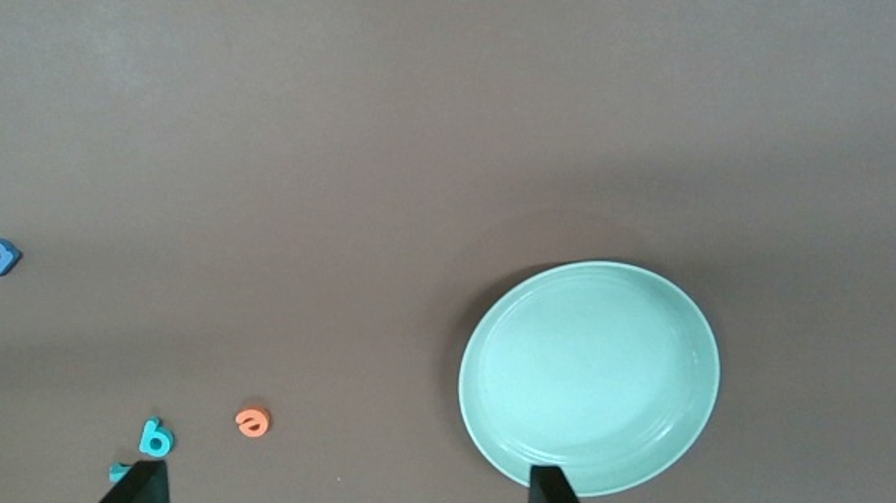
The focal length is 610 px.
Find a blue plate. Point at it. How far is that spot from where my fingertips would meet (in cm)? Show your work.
Where the fingertips would meet: pixel (354, 478), depth ≈ 16.4 cm
Blue plate: pixel (589, 367), depth ≈ 48.6 cm
Ahead = object depth − fingertip depth = 48.6 − 16.4 = 32.2 cm
Right of the fingertips ≈ 16.6 cm
Down from the fingertips ≈ 3.0 cm
Distance = √(ahead² + right² + down²) = √(32.2² + 16.6² + 3.0²) = 36.4 cm
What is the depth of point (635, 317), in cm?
47.2
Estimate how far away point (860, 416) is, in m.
0.496
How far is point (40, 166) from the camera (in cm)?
45.7
